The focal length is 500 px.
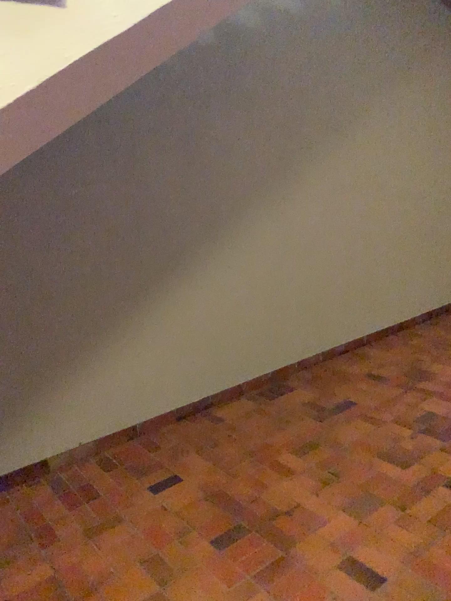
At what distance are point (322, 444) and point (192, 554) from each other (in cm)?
112

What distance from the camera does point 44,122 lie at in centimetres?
145

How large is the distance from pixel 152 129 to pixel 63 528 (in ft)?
7.87

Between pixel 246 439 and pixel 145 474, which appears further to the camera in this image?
pixel 246 439

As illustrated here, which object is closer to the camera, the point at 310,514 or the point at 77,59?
the point at 77,59

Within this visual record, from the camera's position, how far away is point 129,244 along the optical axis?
10.8ft

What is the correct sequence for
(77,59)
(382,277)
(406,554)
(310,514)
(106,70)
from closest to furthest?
(77,59), (106,70), (406,554), (310,514), (382,277)

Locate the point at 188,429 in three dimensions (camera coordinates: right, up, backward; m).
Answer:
(-0.25, -0.92, -3.41)

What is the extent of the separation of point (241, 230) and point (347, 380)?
1441 millimetres

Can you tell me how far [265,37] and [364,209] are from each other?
1.74m

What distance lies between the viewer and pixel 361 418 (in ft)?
10.9

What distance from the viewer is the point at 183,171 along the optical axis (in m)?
3.46

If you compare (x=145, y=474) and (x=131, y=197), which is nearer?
(x=145, y=474)

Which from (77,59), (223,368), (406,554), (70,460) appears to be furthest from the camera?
(223,368)

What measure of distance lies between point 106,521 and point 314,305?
2535 mm

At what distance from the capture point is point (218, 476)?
2834 millimetres

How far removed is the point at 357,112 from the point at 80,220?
2708 mm

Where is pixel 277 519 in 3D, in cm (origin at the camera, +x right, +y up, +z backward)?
(25, -109, -243)

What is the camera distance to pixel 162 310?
3.49 meters

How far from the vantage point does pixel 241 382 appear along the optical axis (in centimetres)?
402

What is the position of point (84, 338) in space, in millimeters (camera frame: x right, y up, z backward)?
(-881, -278, -3168)

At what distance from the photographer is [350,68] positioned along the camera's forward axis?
14.1 ft

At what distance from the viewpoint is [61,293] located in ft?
9.97
